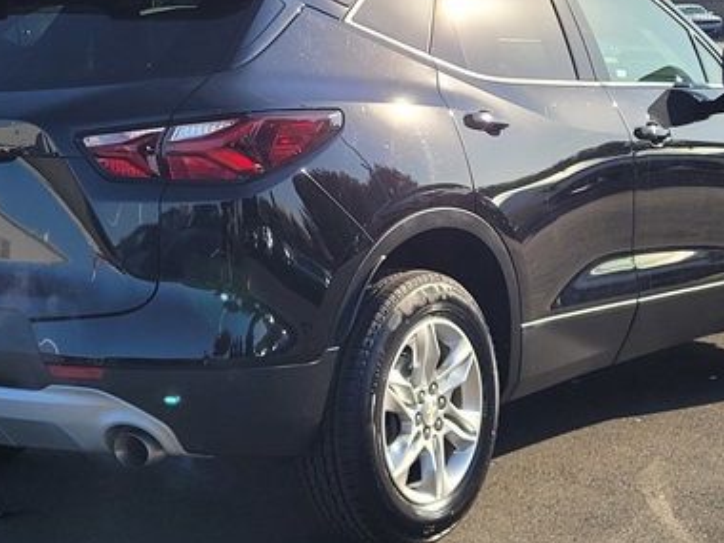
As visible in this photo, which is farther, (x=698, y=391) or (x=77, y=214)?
(x=698, y=391)

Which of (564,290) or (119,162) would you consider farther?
(564,290)

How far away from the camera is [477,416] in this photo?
4.01 meters

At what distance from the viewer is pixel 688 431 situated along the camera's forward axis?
500 cm

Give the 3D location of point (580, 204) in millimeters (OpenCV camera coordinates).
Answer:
(752, -231, 4361)

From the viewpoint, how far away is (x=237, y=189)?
329 centimetres

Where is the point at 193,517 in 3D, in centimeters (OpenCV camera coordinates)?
(-56, 82, 417)

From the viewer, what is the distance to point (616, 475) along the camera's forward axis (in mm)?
4505

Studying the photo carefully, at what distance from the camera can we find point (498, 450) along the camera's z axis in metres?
4.82

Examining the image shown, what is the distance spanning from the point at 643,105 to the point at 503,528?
1.74 metres

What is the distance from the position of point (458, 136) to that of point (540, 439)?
5.04 ft

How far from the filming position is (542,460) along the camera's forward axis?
4683mm

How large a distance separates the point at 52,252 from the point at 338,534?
1215 mm

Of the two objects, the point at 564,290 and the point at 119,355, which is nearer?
the point at 119,355

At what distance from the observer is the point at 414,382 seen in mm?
3826

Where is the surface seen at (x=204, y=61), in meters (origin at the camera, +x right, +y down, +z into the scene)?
(-0.43, -0.58, 3.44)

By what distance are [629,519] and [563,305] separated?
0.74 m

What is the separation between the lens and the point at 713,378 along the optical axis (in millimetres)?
5803

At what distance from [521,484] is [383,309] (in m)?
1.15

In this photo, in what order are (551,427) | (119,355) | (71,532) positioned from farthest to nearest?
(551,427)
(71,532)
(119,355)

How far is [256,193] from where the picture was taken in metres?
3.31

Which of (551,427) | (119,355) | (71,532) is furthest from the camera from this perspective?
(551,427)

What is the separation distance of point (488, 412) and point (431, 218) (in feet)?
2.30
